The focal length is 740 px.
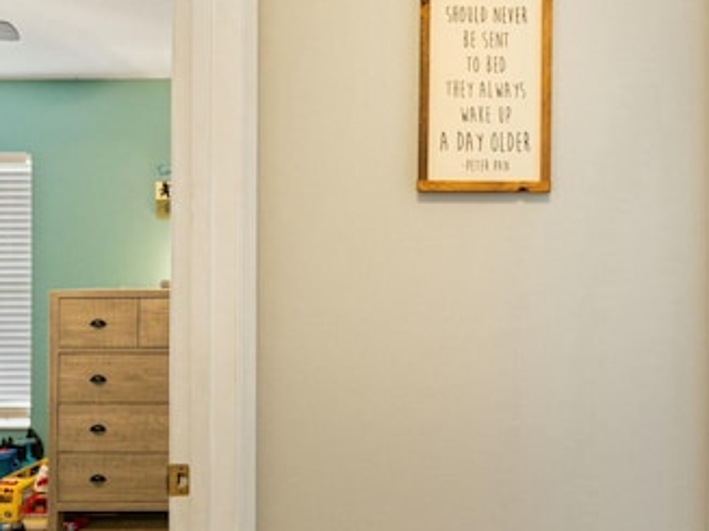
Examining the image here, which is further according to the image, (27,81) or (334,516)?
(27,81)

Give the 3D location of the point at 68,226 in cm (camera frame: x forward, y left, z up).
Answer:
(460, 161, 22)

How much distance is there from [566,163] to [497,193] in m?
0.13

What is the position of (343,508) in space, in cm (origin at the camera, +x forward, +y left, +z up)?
(122, 1, -40)

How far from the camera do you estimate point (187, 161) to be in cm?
122

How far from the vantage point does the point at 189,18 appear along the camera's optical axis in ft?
4.01

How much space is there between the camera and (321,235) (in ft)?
4.10

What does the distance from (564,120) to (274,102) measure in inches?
18.9

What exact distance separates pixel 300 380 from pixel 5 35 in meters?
2.03

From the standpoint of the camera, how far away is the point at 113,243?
14.9 feet

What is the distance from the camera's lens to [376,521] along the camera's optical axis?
1.22m

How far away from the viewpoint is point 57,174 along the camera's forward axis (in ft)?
15.1

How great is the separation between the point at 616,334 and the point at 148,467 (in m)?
3.18

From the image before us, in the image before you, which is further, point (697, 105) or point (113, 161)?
point (113, 161)

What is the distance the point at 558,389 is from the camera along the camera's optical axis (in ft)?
3.86

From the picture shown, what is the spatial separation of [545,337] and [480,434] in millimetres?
195

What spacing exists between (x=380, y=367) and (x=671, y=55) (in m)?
0.71

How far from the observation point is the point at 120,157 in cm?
454

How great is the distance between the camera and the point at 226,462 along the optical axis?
119cm

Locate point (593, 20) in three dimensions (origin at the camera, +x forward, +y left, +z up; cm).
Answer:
(118, -39, 40)

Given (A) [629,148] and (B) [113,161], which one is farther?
(B) [113,161]
